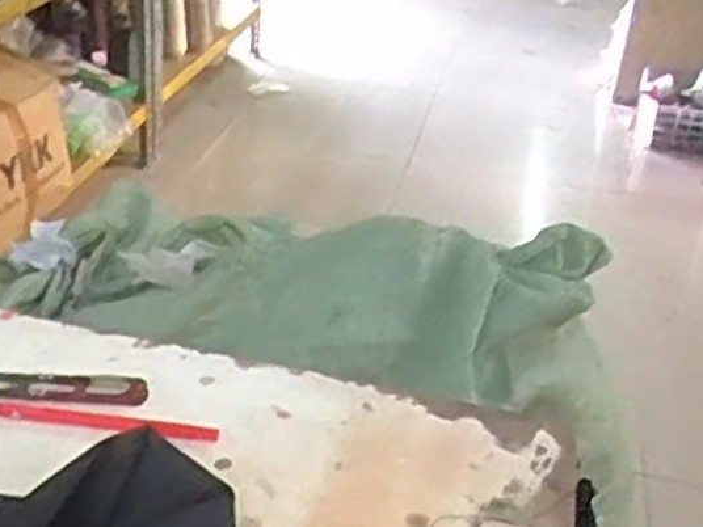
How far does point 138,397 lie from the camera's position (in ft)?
1.882

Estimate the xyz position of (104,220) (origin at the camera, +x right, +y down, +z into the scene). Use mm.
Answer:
(-215, -37, 839)

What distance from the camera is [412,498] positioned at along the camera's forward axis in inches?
20.32

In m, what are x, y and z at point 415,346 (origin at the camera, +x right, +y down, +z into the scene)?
(0.048, 0.062, 0.723)

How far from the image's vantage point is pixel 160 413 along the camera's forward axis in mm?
569

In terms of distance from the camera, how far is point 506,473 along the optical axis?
0.541 meters

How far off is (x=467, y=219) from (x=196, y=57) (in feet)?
3.010

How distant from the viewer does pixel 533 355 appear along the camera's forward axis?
75.0cm

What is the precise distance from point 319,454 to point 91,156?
167.0cm

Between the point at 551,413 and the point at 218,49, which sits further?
the point at 218,49

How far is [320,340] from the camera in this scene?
0.728 metres

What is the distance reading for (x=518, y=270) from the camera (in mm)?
757

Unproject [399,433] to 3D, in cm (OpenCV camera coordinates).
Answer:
(2.8, 9.8, 56.1)

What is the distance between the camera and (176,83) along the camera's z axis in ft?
8.898

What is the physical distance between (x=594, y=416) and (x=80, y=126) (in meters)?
1.552

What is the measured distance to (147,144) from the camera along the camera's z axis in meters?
2.460

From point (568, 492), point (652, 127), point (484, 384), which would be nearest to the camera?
point (568, 492)

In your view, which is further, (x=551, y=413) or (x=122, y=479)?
(x=551, y=413)

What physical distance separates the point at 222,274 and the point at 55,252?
16.3 cm

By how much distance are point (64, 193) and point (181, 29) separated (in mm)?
837

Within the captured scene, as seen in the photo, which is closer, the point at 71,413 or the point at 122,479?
the point at 122,479

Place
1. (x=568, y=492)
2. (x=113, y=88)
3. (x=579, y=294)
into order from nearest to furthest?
1. (x=568, y=492)
2. (x=579, y=294)
3. (x=113, y=88)

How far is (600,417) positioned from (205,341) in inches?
12.70
